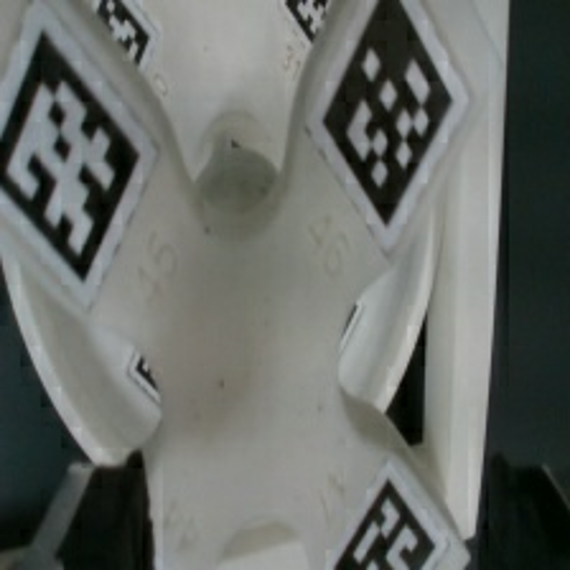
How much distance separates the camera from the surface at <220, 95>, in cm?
Looks like 18.7 centimetres.
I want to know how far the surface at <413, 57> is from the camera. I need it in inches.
The surface at <413, 57> sits about 3.2 inches away.
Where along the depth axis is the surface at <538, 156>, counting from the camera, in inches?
It's roughly 8.8 inches from the lens.
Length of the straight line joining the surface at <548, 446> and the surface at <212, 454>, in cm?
It's about 25.9 centimetres.
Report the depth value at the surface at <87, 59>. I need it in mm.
The camera is 75 millimetres from the surface at <87, 59>.
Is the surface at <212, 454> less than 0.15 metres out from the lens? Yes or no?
Yes
